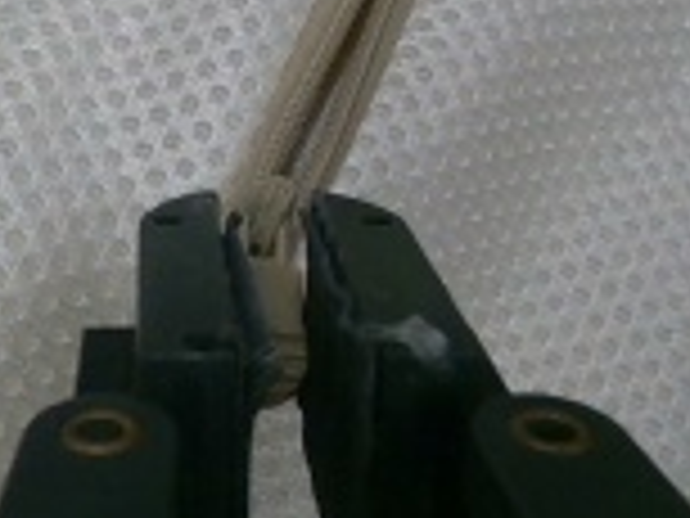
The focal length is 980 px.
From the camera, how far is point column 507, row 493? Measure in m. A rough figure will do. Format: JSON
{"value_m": 0.07}
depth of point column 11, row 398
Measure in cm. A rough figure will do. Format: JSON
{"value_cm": 12}
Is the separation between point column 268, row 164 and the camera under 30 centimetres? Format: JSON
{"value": true}
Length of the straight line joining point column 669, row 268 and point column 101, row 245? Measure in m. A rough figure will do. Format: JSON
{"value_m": 0.09}
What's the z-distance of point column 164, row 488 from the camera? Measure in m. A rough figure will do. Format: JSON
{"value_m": 0.06}
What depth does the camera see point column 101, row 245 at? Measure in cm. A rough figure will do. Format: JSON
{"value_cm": 13}
